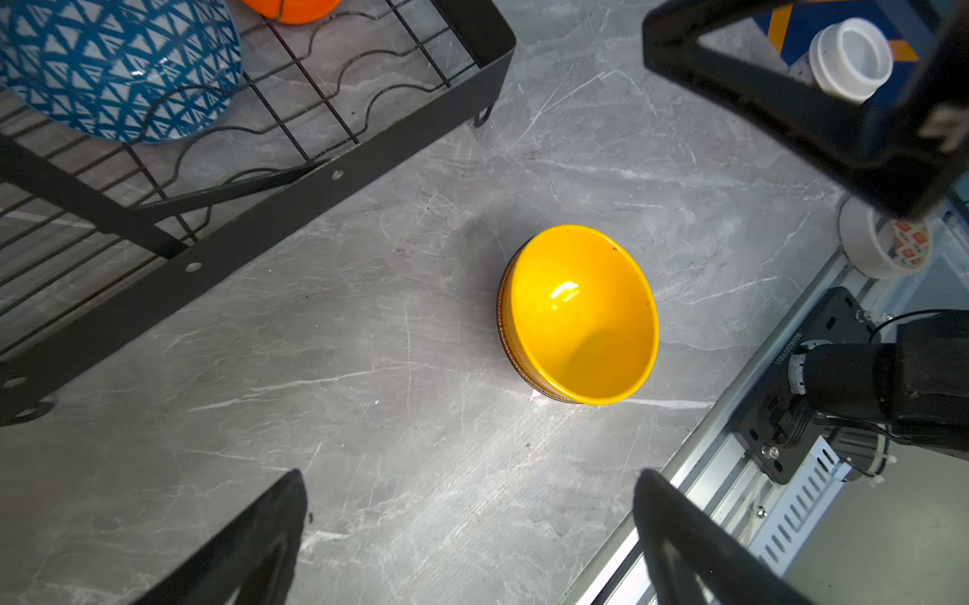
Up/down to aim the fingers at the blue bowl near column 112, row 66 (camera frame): up
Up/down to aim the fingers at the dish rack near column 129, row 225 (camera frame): up
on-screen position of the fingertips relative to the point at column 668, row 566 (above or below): above
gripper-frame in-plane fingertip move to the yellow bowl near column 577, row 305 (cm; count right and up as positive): 8, -4
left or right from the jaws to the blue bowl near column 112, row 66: left
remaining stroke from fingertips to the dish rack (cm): 8
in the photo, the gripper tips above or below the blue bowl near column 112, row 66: below
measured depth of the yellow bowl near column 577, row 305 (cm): 27
